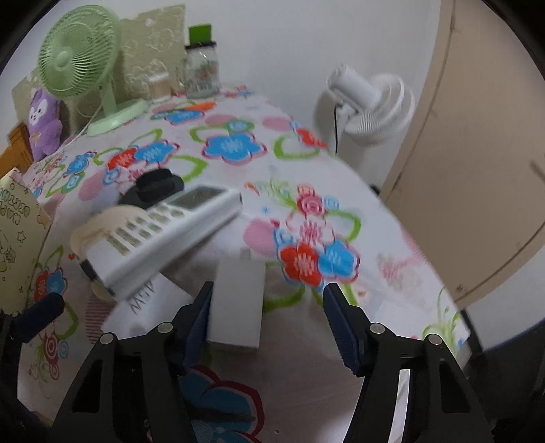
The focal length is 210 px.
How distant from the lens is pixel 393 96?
42.8cm

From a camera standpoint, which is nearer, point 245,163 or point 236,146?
point 245,163

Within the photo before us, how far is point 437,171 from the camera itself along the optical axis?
76.4 cm

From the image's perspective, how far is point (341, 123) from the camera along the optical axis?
1.869 ft

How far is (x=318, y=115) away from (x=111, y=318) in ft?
2.710

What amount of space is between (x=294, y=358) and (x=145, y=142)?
334mm

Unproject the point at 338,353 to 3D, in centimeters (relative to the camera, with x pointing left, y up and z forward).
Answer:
(-4.3, -7.6, 11.3)

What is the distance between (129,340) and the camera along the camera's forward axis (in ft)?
0.206

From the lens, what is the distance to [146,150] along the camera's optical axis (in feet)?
0.804

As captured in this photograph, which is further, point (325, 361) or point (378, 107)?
point (378, 107)

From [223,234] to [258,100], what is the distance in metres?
0.352

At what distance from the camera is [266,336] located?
11.9 centimetres

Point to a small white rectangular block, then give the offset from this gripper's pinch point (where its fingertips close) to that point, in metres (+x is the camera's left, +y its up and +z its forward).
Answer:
(238, 303), offset (0.016, 0.005, -0.038)

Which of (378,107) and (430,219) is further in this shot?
(430,219)

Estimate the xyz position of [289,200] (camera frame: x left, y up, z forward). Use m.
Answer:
(-0.017, 0.030, 0.192)

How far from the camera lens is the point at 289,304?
0.132 m

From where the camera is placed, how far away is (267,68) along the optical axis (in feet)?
1.622

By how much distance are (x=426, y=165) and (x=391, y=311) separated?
1069 mm
